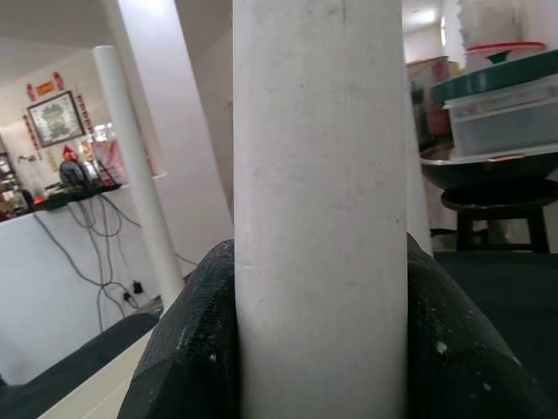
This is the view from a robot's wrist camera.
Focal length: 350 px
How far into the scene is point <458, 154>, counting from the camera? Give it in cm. 82
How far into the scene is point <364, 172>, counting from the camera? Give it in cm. 6
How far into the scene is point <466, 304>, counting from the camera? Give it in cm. 6
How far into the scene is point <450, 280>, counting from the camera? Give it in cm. 7
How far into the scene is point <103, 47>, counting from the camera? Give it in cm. 32
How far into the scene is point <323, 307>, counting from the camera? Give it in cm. 6
